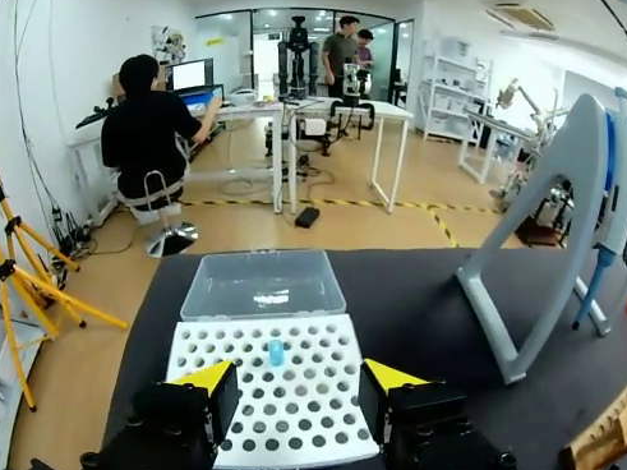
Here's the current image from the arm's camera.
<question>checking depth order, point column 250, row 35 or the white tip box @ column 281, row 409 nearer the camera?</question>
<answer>The white tip box @ column 281, row 409</answer>
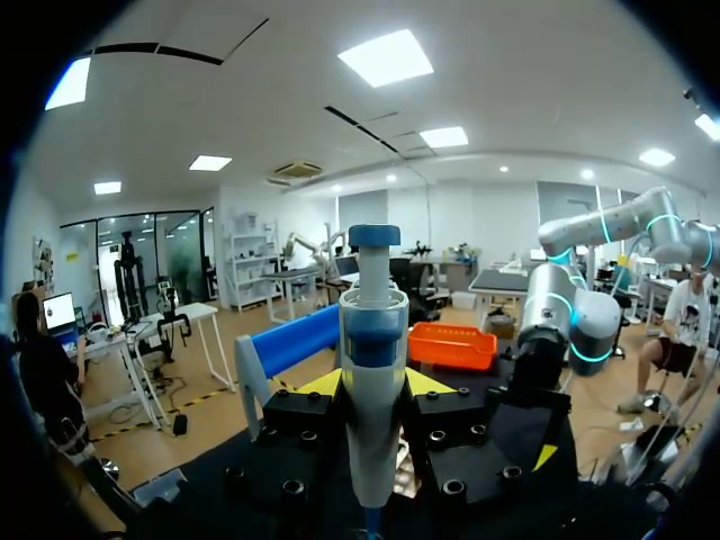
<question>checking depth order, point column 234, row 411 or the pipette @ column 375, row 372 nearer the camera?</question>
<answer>The pipette @ column 375, row 372</answer>
